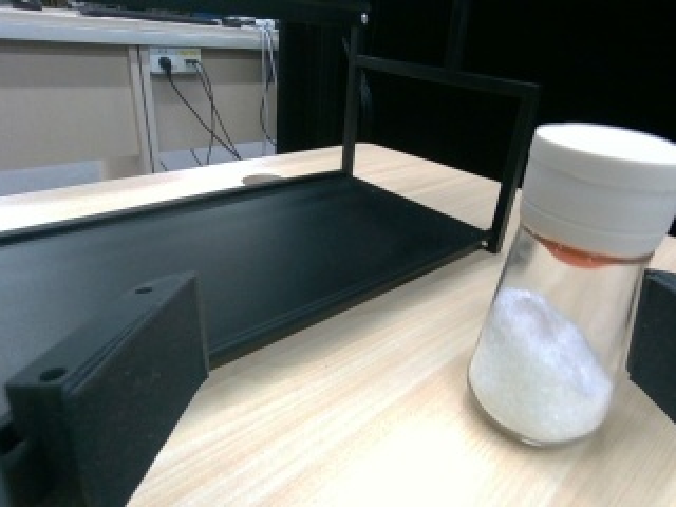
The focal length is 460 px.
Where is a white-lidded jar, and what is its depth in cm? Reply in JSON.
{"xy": [609, 174], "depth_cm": 15.2}
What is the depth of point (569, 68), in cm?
83.1
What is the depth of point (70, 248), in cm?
32.5
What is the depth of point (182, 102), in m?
1.642
